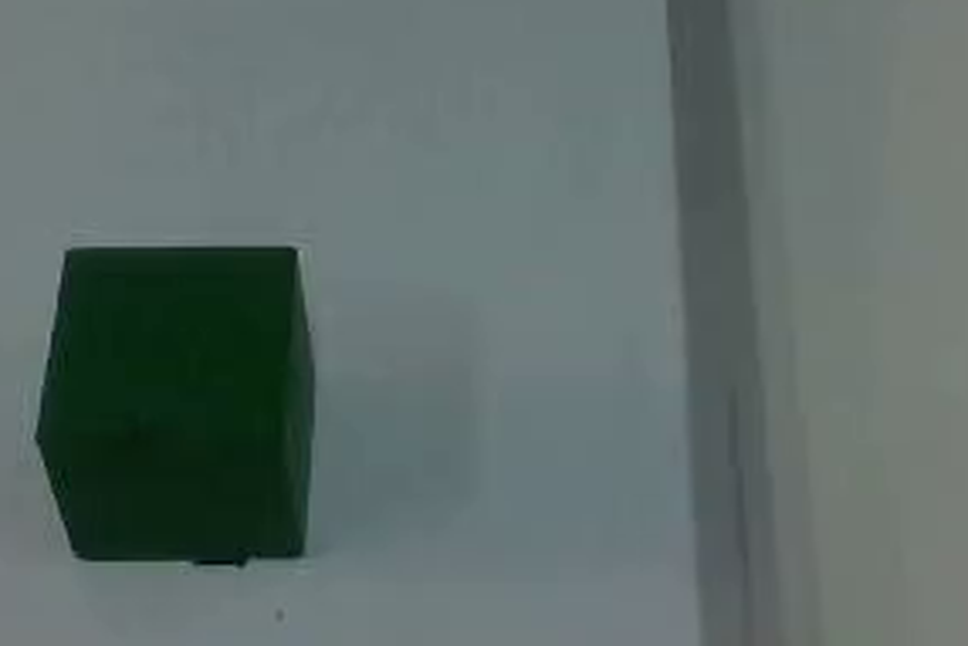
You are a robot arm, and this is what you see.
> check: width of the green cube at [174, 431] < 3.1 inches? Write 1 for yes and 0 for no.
1
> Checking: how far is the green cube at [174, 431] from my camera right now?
approx. 40.4 centimetres
